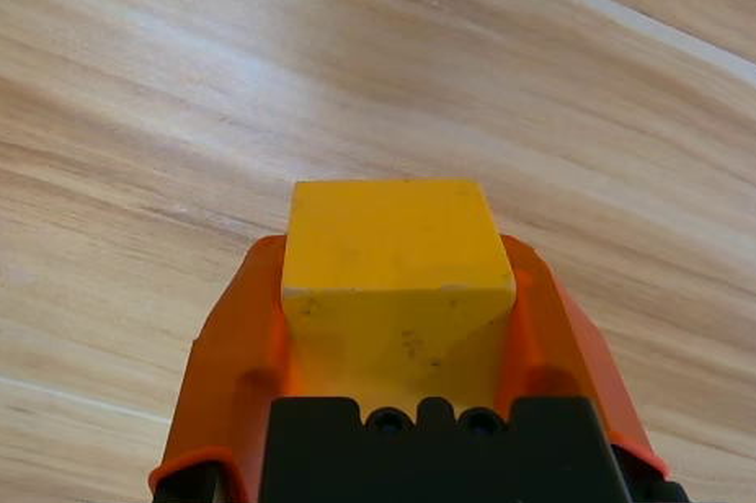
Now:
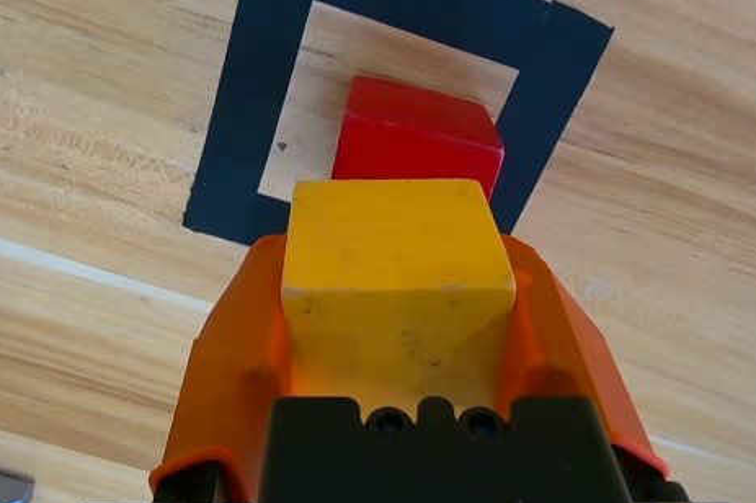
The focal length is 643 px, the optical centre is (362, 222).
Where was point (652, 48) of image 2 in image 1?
out of view
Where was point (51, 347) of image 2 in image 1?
out of view
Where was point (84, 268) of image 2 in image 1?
out of view
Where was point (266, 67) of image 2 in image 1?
out of view
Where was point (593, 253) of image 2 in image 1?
[2, 243]
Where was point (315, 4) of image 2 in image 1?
out of view
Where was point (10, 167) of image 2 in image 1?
out of view
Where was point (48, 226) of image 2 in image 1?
out of view
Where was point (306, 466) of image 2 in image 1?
on the gripper
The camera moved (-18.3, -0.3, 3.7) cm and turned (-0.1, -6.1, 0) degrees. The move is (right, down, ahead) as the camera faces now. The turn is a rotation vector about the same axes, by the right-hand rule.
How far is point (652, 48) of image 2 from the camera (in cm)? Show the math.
Match in image 1: out of view, so can't triangulate
Depth by eye ≈ 18.0 cm
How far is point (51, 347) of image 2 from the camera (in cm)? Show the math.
Match in image 1: out of view, so can't triangulate
Depth by eye ≈ 23.8 cm
